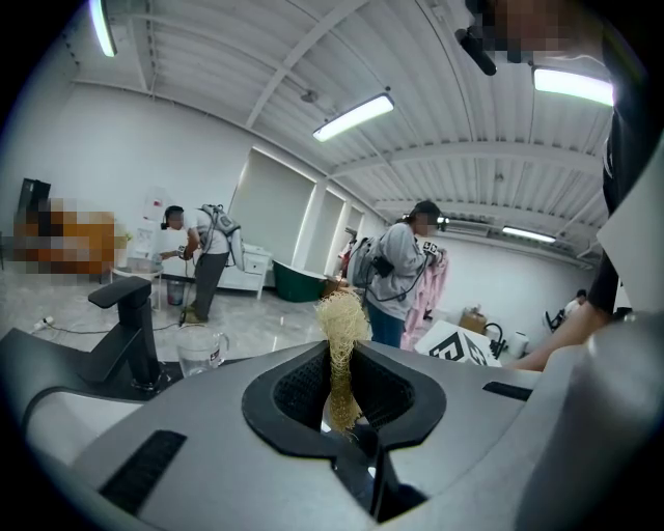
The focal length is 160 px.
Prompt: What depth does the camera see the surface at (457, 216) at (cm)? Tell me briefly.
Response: The surface at (457, 216) lies at roughly 332.4 cm from the camera.

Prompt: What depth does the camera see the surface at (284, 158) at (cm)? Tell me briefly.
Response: The surface at (284, 158) lies at roughly 265.8 cm from the camera.

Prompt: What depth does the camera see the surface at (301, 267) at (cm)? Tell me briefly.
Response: The surface at (301, 267) lies at roughly 339.9 cm from the camera.

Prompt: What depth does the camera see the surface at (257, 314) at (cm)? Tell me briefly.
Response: The surface at (257, 314) lies at roughly 188.8 cm from the camera.

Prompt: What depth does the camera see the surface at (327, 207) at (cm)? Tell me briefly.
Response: The surface at (327, 207) lies at roughly 369.6 cm from the camera.

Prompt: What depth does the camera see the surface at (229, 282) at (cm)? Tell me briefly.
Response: The surface at (229, 282) lies at roughly 203.1 cm from the camera.

